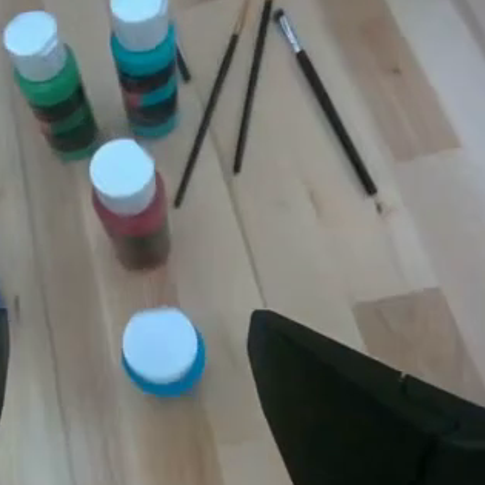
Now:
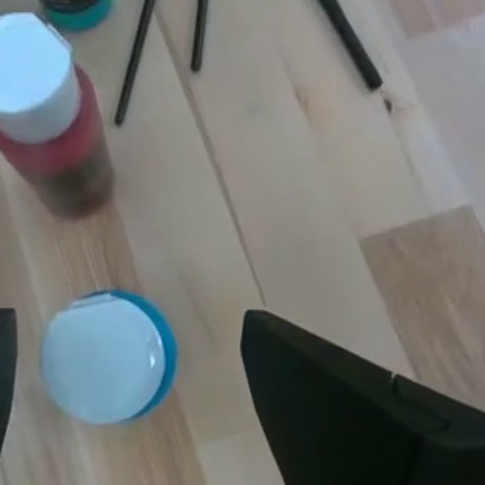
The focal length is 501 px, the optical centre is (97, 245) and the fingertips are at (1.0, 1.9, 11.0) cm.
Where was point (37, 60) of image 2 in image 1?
[134, 166]
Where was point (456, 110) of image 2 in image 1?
[432, 216]
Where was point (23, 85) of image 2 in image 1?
[124, 181]
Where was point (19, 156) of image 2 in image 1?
[112, 223]
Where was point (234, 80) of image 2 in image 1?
[264, 181]
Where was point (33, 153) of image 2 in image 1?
[122, 222]
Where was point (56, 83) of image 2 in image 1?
[146, 182]
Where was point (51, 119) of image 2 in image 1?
[137, 202]
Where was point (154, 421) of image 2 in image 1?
[186, 413]
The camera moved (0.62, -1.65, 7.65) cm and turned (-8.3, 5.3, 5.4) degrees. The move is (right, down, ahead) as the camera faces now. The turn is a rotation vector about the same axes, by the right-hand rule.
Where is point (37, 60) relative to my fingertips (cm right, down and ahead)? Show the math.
In image 1: (134, 166)
Lens distortion: small
Corrected for the turn = (134, 166) rotated by (8.3, -5.3, -5.4) degrees = (77, 89)
Shift in x = 77 - 37 = 40 px
Pixels from centre = 77 - 97 = -20 px
Depth = (focal length * move right - pixels from centre * move ahead) / shift = (501 * 0.62 - (-20) * 7.65) / 40 = (310.62 - (-153)) / 40 = 463.62 / 40 = 11.6 cm
Right of the camera = (x - centre x) * depth / focal length = (37 - 97) * 11.6 / 501 = -1.4 cm
Down from the camera = (y - centre y) * depth / focal length = (60 - 245) * 11.6 / 501 = -4.3 cm
From the fingertips = (right, down, depth) - fingertips = (-1.4, -4.3, 11.6) - (1.0, 1.9, 11.0) = (-2.4, -6.2, 0.6) cm
Between the fingers? no
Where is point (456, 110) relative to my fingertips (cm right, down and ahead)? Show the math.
In image 1: (432, 216)
Lens distortion: small
Corrected for the turn = (432, 216) rotated by (8.3, -5.3, -5.4) degrees = (368, 117)
Shift in x = 368 - 456 = -88 px
Pixels from centre = 368 - 97 = 271 px
Depth = (focal length * move right - pixels from centre * move ahead) / shift = (501 * 0.62 - 271 * 7.65) / (-88) = (310.62 - 2073.15) / (-88) = -1762.53 / (-88) = 20.0 cm
Right of the camera: about 14.6 cm
Down from the camera: about -5.5 cm
From the fingertips = (right, down, depth) - fingertips = (14.6, -5.5, 20.0) - (1.0, 1.9, 11.0) = (13.6, -7.4, 9.0) cm
Between the fingers? no
